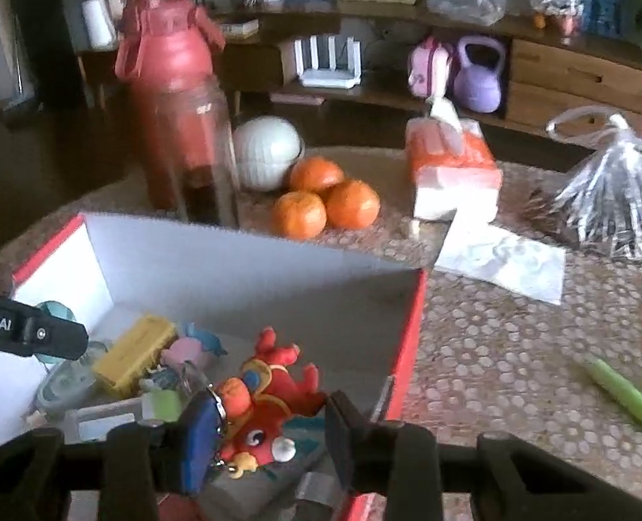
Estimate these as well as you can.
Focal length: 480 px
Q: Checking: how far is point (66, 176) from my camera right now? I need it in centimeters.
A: 175.6cm
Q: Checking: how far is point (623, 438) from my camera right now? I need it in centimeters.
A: 29.6cm
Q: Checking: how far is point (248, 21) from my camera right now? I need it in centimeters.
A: 176.5cm
